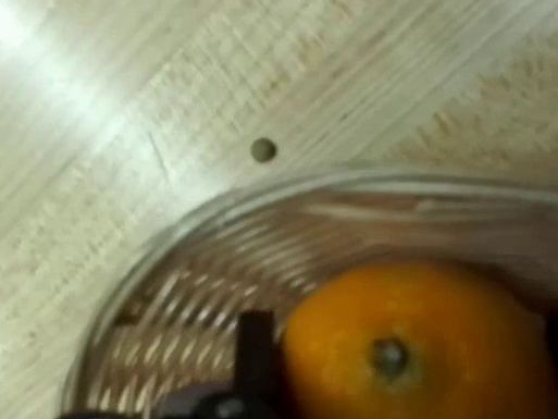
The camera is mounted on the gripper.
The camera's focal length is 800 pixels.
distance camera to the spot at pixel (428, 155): 18cm.
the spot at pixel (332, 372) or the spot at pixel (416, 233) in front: The spot at pixel (332, 372).
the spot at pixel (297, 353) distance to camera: 15cm.
